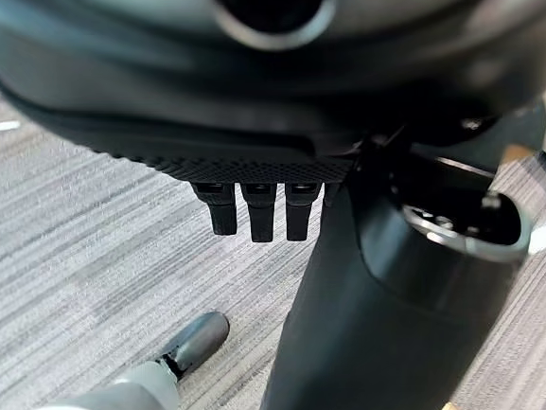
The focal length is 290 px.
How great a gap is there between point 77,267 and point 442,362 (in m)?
0.664

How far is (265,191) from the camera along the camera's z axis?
0.145 m

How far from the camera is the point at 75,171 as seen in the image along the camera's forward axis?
639 mm

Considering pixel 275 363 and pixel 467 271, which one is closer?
pixel 467 271

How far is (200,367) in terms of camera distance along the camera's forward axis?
1.782ft

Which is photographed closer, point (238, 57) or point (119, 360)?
point (238, 57)

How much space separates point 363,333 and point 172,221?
60.7cm

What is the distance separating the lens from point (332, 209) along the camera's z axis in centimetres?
8.6

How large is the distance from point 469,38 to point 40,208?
0.749 meters

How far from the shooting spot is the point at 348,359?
0.260 ft

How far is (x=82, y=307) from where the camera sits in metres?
0.554

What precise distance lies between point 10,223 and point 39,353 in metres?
0.254

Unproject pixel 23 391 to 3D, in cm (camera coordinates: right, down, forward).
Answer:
(-43.6, 32.6, 50.9)

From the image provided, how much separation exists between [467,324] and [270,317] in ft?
1.876

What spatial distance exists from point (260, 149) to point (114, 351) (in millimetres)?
619

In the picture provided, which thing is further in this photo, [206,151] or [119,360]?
[119,360]

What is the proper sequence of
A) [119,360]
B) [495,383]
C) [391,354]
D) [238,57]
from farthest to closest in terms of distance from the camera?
[495,383] → [119,360] → [391,354] → [238,57]

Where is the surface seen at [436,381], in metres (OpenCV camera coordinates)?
(0.044, 0.047, 0.073)

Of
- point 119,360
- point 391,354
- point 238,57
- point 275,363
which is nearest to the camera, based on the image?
point 238,57

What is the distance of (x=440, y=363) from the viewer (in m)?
0.070

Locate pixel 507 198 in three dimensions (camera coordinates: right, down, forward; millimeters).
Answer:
(57, -2, 67)

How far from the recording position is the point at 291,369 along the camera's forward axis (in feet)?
0.321

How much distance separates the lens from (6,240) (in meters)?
0.577
